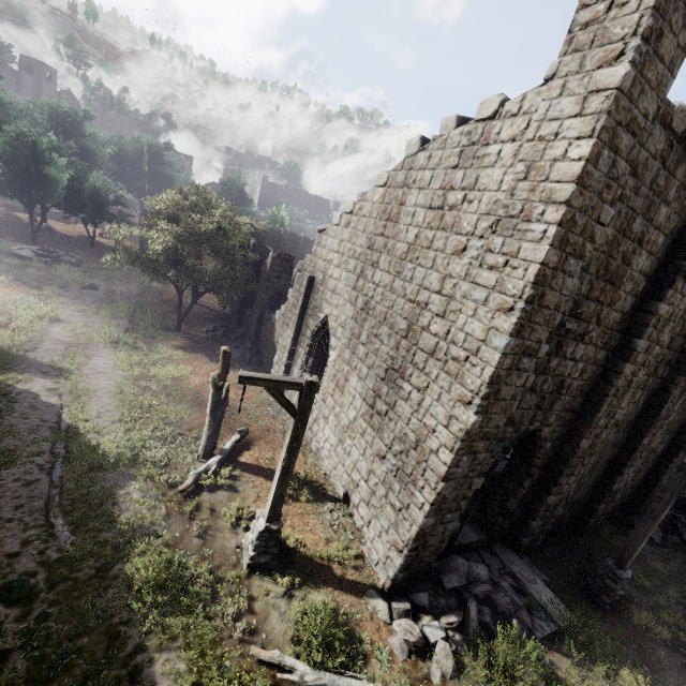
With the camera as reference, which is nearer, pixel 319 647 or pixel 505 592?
pixel 319 647

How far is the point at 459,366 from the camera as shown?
7.20 m

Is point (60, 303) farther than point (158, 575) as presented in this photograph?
Yes

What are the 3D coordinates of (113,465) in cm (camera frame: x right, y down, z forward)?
(-633, 338, 944)

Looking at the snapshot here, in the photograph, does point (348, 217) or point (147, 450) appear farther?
point (348, 217)

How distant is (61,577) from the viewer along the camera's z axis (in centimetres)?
664

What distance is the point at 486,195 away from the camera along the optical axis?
7.34 metres

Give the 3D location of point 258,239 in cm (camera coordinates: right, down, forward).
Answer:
(-793, -975, 3234)

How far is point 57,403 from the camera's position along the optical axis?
37.4 ft

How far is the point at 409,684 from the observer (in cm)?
648

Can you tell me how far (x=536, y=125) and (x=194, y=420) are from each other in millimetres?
12930

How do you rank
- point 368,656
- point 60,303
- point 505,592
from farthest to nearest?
point 60,303
point 505,592
point 368,656

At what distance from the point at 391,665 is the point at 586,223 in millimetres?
9081

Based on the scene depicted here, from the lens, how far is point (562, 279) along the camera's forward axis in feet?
20.7

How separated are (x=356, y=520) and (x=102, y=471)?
23.0 ft

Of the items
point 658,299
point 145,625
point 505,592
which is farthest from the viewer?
point 505,592

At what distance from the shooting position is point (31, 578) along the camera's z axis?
6484 mm

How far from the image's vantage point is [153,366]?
1573cm

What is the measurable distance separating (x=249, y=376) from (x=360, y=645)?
5881 millimetres

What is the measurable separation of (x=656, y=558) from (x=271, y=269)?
68.6 feet

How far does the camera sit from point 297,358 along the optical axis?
1512cm

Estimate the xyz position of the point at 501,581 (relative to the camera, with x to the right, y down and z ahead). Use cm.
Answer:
(429, 647, 930)

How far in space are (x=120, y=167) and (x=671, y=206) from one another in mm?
62669
